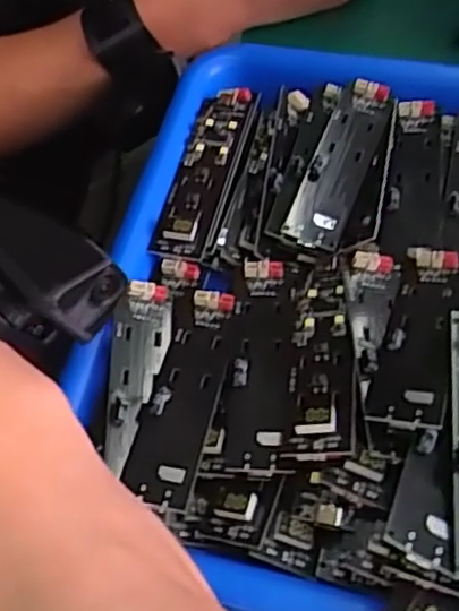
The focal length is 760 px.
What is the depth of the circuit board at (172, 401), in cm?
27.7
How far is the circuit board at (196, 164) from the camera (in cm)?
33.4
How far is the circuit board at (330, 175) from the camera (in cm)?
33.1
